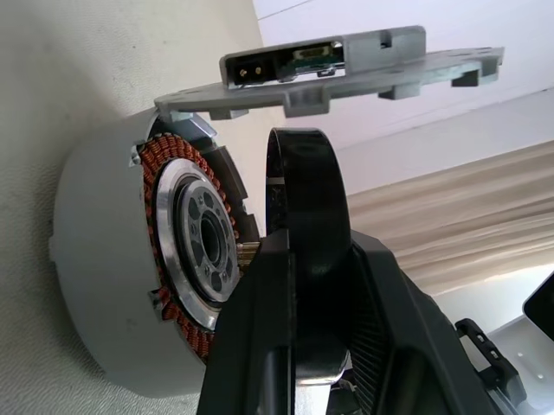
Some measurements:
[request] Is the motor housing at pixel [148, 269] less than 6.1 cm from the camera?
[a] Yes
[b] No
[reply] [b] No
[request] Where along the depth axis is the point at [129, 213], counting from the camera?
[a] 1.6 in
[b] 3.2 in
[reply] [b] 3.2 in
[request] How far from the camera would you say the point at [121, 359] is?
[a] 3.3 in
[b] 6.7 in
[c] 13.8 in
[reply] [a] 3.3 in
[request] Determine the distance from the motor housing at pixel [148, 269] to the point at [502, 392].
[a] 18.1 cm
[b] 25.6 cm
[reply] [a] 18.1 cm
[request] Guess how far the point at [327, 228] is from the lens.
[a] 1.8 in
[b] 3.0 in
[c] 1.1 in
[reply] [b] 3.0 in
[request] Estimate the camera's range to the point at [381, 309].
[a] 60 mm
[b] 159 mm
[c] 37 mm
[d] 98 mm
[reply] [a] 60 mm
